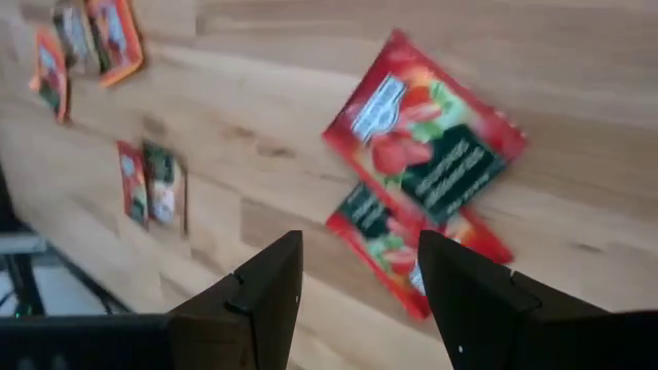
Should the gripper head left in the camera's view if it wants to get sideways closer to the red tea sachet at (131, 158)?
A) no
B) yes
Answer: B)
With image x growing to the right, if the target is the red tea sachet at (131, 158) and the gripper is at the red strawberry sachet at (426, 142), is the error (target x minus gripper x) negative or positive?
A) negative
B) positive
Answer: A)
